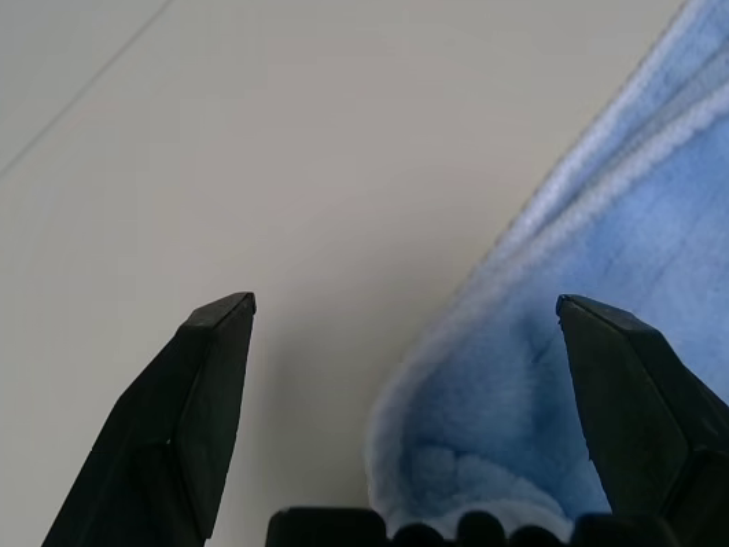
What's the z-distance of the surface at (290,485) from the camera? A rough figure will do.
19 centimetres
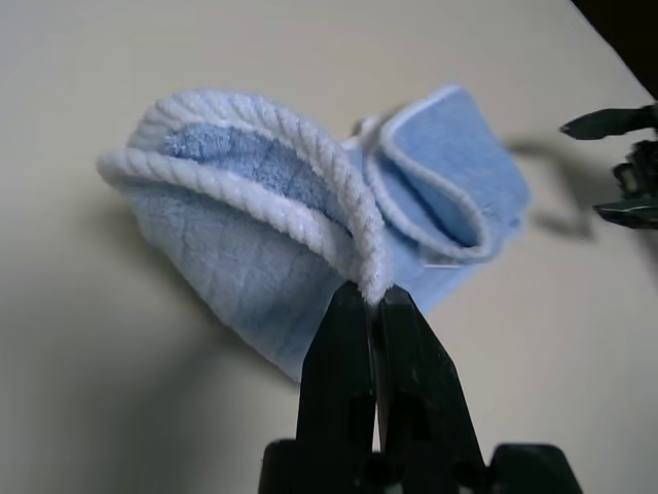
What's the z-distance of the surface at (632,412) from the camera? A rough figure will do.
33 centimetres
